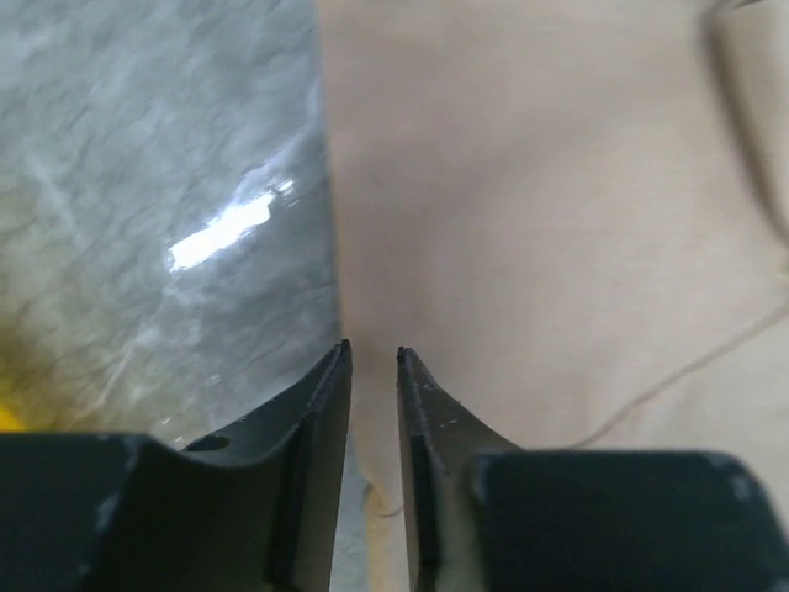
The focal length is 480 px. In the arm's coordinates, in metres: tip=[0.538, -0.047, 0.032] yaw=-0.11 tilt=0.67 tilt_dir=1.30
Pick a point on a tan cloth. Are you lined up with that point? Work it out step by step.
Tan cloth: pixel (555, 228)
Going straight down, the gripper lands at: (370, 343)
Error right in the picture ~ 0.061 m
Error up in the picture ~ 0.038 m
Picture right, in the arm's axes = (cos(yaw), sin(yaw)) = (cos(-0.11), sin(-0.11)) = (0.994, -0.110)
Picture up, in the arm's axes = (-sin(yaw), cos(yaw)) = (0.110, 0.994)
Move = error right * picture right + error up * picture up = 0.061 * (0.994, -0.110) + 0.038 * (0.110, 0.994) = (0.065, 0.031) m
New position = tip + move = (0.538, -0.047) + (0.065, 0.031) = (0.603, -0.016) m
Length of the move = sqrt(0.065**2 + 0.031**2) = 0.072 m
Lined up (within 0.02 m)? 0.072 >= 0.02, so no
